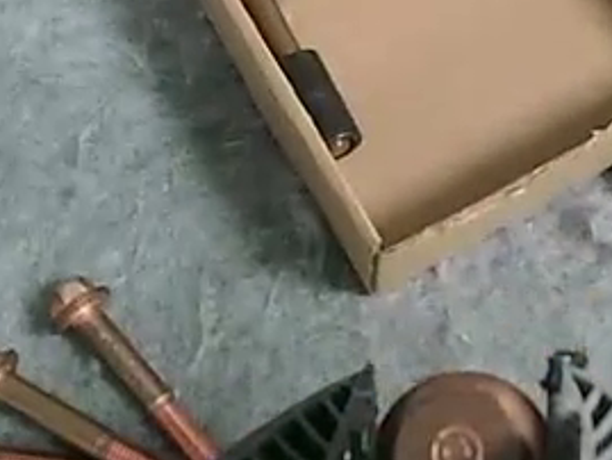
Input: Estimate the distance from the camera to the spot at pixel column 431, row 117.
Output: 13.7 in
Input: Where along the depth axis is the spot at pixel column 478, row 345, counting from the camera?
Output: 12.8 in
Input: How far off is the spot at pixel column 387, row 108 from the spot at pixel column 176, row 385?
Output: 4.5 in
